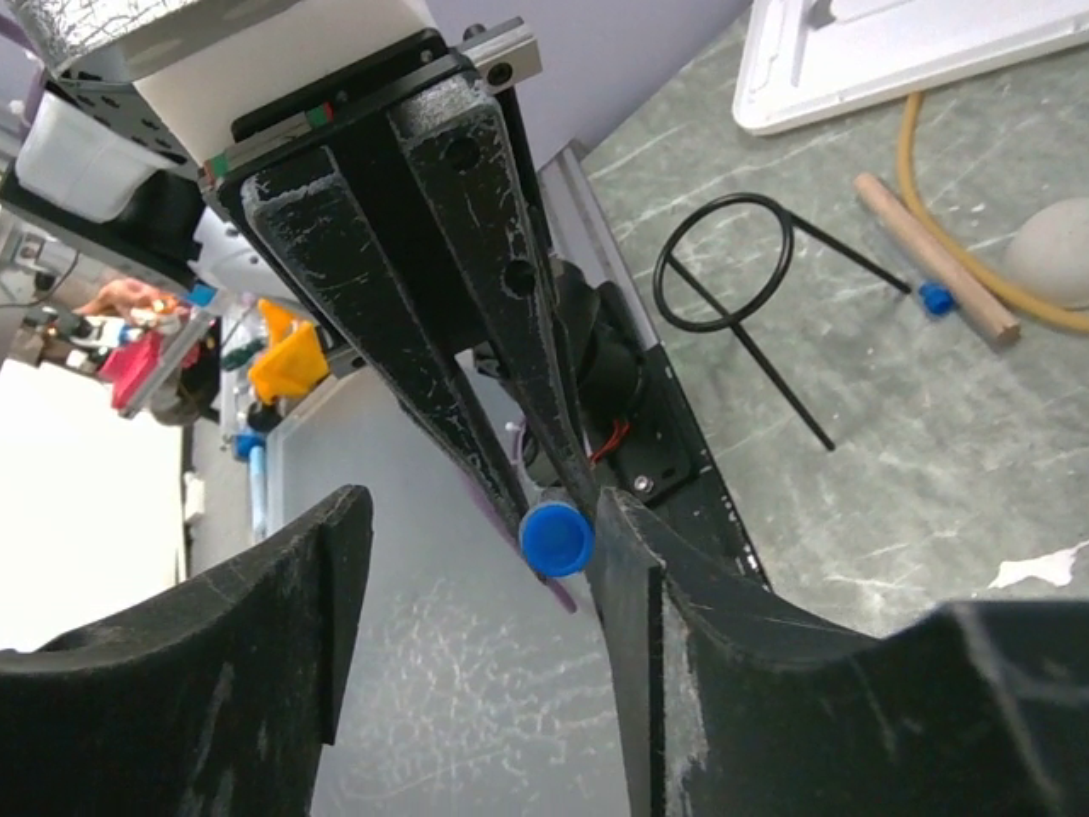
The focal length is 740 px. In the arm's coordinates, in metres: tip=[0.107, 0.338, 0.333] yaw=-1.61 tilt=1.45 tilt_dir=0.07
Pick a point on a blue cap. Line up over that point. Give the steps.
Blue cap: at (557, 537)
Spot straight below the gripper: (948, 698)
Offset right in the image ≈ 0.016 m (measured parallel to the ground, though from here the point appears left of the landing spot)
Offset up in the image ≈ -0.011 m (measured parallel to the ground, though from here the point appears above the landing spot)
Image right, in the arm's axes = (cos(yaw), sin(yaw)) = (cos(-1.61), sin(-1.61)) = (-0.039, -0.999)
Image up, in the arm's axes = (-sin(yaw), cos(yaw)) = (0.999, -0.039)
Move = offset right × image right + offset up × image up = 0.016 × (-0.039, -0.999) + (-0.011) × (0.999, -0.039) = (-0.012, -0.016) m
New position = tip + move = (0.107, 0.338) + (-0.012, -0.016) = (0.095, 0.322) m
Distance to move = √((-0.012)² + (-0.016)²) = 0.02000 m
Lined up before the move (within 0.02 m)? 0.02000 ≥ 0.02, so no
